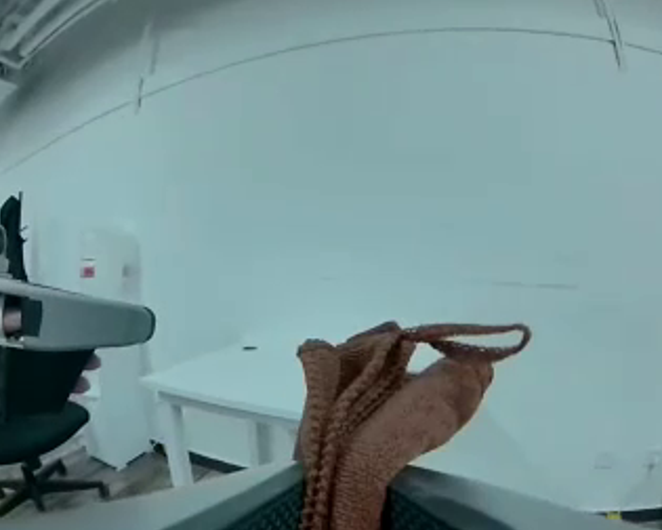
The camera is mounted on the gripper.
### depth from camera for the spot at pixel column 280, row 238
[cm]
142.7 centimeters

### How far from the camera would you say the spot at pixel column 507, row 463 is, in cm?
106.1 centimeters

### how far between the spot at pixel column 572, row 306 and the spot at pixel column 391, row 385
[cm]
130.9 centimeters

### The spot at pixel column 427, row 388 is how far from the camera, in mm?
95 millimeters

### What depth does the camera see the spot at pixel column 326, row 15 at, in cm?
141.1 centimeters

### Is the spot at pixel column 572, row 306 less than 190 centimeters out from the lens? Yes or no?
Yes

